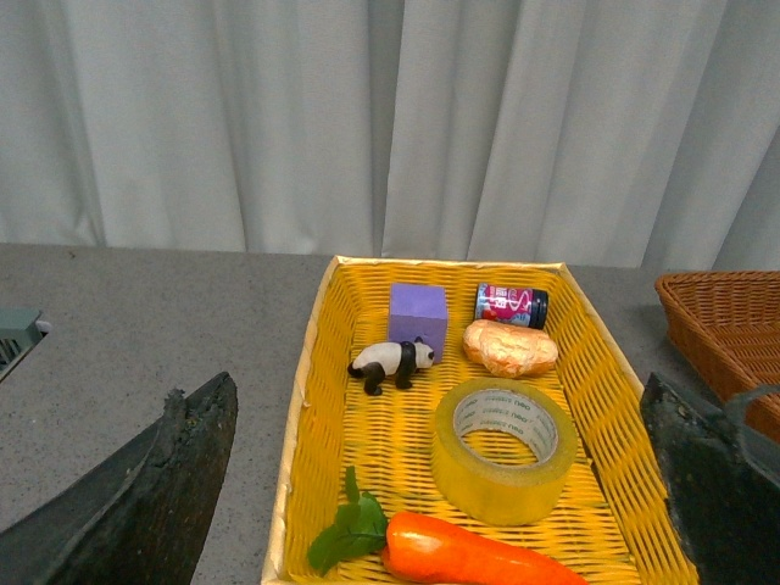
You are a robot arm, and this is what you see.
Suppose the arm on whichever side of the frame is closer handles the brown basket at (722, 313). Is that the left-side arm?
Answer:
No.
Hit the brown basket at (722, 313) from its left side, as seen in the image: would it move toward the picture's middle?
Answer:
No.
